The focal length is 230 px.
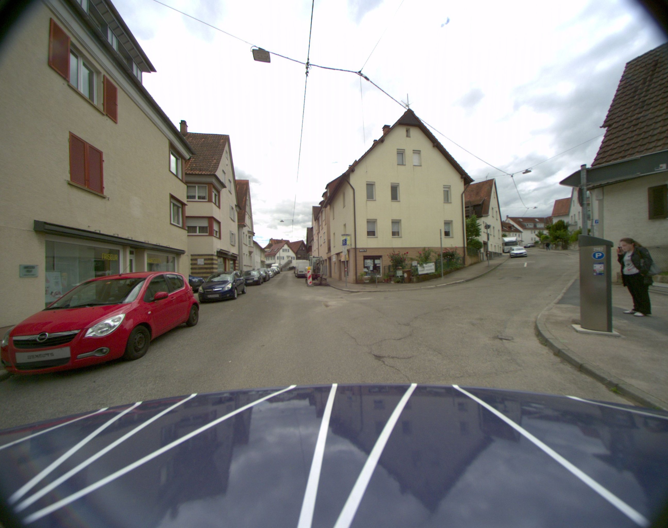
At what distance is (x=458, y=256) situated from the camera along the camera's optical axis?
1925 cm

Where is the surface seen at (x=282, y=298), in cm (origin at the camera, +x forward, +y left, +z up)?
(1187, 267, -161)

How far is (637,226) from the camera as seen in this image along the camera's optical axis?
27.7ft

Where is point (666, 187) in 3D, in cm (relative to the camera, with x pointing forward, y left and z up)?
(783, -1107, 262)

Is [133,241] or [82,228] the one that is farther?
[133,241]

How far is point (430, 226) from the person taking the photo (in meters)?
19.8

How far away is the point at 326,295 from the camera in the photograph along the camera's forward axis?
43.0ft

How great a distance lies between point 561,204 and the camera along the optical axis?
189ft

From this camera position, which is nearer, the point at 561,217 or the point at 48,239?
the point at 48,239

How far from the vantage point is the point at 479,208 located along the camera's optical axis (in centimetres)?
3375

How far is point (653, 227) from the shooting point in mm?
8120

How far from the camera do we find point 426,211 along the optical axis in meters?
19.7

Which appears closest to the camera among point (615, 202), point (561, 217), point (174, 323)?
point (174, 323)

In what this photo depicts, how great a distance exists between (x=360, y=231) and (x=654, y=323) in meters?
15.0

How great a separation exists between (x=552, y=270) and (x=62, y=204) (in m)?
25.2

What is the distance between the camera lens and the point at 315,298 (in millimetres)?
11950

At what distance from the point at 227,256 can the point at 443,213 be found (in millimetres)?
20734

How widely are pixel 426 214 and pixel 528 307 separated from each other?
13681mm

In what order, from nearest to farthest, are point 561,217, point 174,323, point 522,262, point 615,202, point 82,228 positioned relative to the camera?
1. point 174,323
2. point 82,228
3. point 615,202
4. point 522,262
5. point 561,217

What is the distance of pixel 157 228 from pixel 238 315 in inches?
285

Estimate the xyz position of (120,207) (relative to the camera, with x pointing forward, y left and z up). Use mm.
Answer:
(9017, 8256, 2259)

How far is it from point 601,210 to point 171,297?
50.1ft
